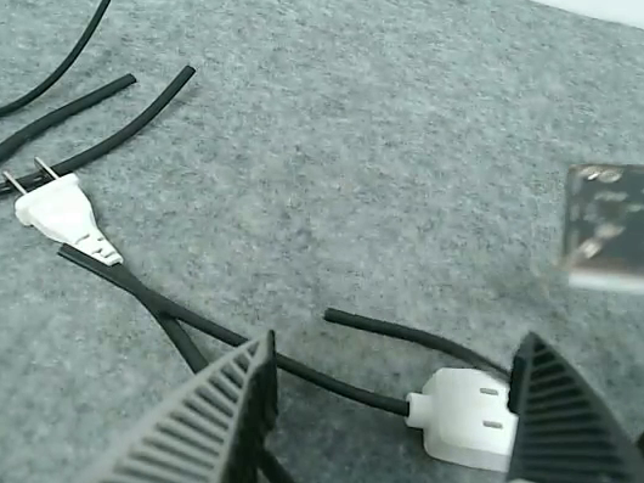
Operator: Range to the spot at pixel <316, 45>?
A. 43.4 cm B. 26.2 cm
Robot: B
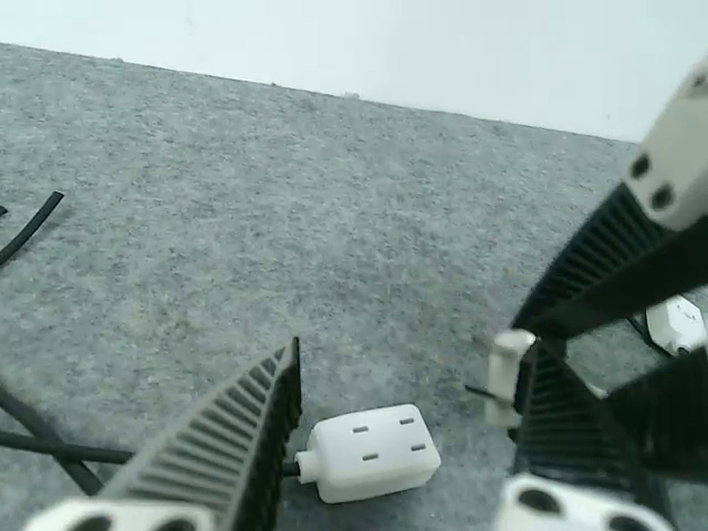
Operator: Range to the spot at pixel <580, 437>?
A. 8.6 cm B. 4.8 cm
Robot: A
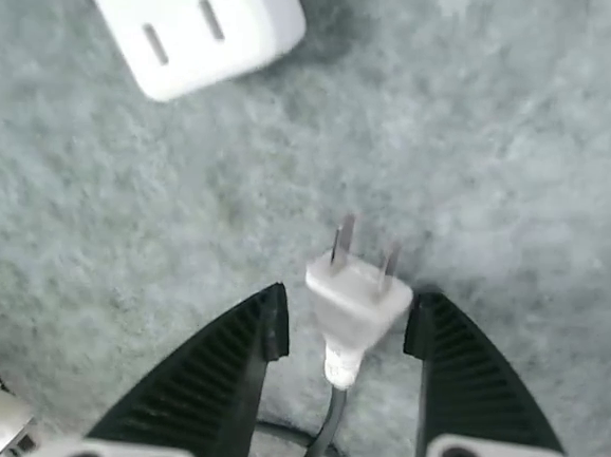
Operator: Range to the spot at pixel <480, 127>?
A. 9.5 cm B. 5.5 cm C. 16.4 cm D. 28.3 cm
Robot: A
